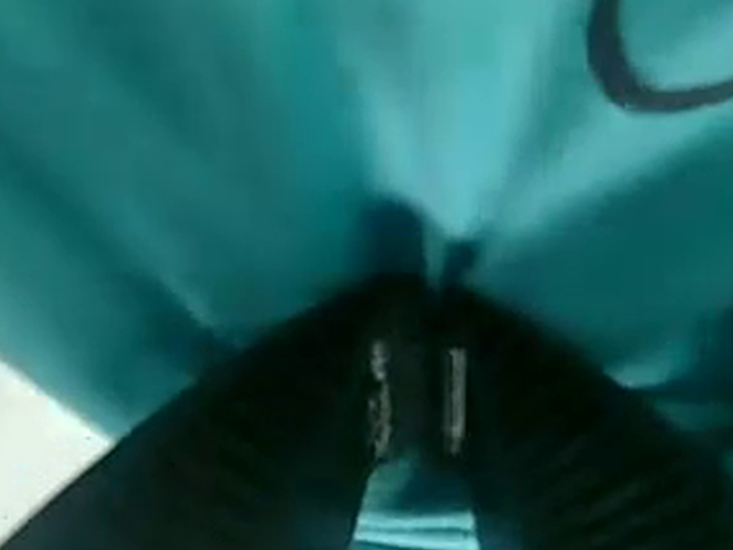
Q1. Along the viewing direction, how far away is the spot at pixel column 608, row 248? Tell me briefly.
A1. I'd estimate 0.125 m.

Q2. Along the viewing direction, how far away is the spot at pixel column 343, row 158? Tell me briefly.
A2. I'd estimate 0.125 m.

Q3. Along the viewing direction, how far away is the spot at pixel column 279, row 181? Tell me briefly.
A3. I'd estimate 0.128 m.

